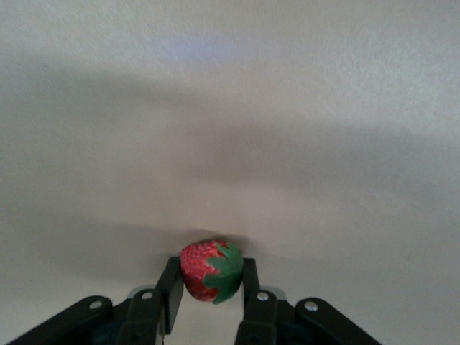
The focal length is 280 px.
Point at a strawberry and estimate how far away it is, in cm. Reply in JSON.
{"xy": [209, 270], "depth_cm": 14.1}
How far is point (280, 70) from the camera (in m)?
0.135
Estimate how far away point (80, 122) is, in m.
0.140
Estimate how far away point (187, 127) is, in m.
0.142
